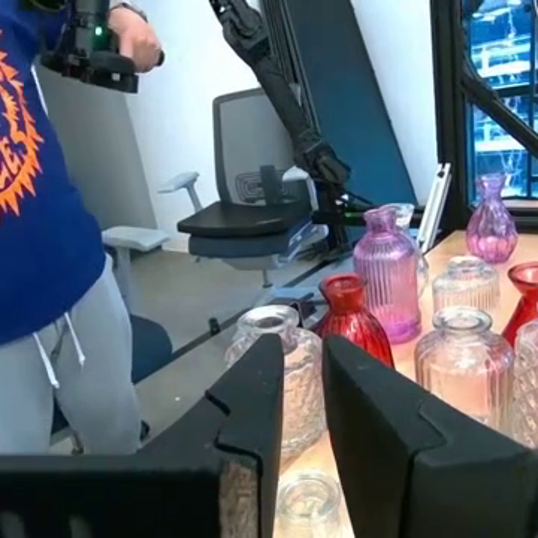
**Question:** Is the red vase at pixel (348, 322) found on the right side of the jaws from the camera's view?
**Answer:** Yes.

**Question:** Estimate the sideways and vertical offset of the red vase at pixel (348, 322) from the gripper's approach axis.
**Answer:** Right 5.6 cm; down 10.9 cm.

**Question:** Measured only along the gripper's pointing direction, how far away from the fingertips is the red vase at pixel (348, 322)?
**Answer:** Approx. 23.3 cm.

